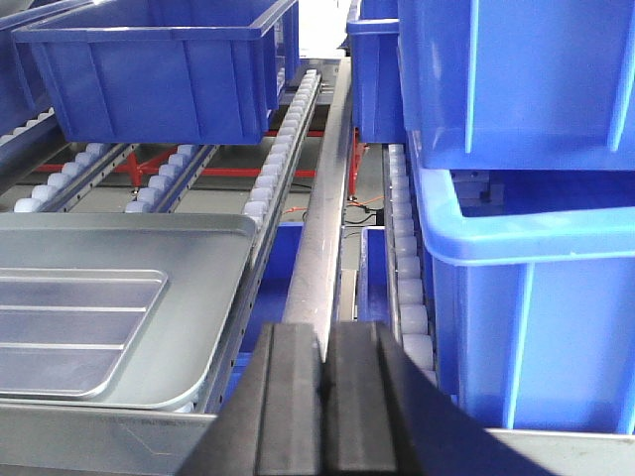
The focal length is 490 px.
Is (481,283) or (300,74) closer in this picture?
(481,283)

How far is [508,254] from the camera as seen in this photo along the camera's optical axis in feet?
0.725

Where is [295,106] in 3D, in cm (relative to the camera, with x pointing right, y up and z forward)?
(-4.2, 22.2, 92.9)

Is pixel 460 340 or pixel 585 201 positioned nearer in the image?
pixel 460 340

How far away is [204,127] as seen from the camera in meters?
0.719

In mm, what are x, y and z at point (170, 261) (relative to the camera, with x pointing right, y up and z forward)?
(-141, -37, 468)

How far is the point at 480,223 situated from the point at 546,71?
0.102 m

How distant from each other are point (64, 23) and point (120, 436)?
2.256ft

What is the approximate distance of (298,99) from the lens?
3.156 feet

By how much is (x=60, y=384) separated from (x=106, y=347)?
4.2cm

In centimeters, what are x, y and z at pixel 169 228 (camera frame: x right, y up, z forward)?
(-15.7, -0.6, 51.6)

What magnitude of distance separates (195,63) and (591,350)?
0.590 meters

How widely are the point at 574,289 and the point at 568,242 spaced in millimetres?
36

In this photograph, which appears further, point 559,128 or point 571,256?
point 559,128

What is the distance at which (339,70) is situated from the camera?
1069 mm

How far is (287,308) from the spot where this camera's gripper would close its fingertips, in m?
0.280

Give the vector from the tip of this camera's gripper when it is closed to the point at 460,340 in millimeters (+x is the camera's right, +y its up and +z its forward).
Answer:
(80, -36, 151)

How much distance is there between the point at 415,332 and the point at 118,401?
22.4cm

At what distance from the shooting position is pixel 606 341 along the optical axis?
10.01 inches

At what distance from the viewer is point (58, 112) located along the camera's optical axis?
0.730 meters

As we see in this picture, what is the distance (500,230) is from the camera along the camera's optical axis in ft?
0.729

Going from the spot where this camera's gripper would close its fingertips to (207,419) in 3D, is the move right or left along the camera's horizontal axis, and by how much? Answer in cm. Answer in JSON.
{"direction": "left", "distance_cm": 7.0}

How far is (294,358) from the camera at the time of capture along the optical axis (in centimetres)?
8.6

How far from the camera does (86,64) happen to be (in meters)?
0.685

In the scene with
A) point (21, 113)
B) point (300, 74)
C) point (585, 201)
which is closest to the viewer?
point (585, 201)

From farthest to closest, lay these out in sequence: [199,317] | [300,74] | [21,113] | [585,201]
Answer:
[300,74]
[21,113]
[585,201]
[199,317]

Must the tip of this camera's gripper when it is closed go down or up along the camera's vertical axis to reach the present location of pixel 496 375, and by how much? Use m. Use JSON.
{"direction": "down", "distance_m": 0.058}
